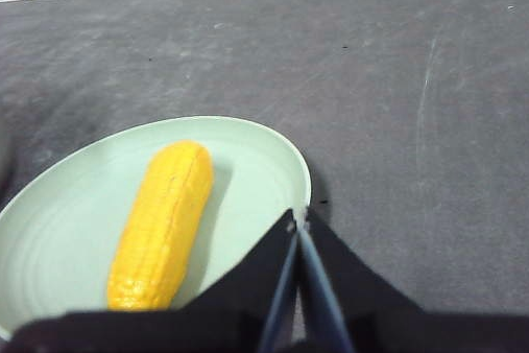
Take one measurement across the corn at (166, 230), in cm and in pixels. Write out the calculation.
Real size: about 3.9 cm
Opposite edges: (128, 217), (193, 239)
Apparent size = sqrt((193 - 128)^2 + (239 - 217)^2) = 69 px
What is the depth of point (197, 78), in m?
0.495
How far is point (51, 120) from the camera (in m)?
0.455
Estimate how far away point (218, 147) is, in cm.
36.4
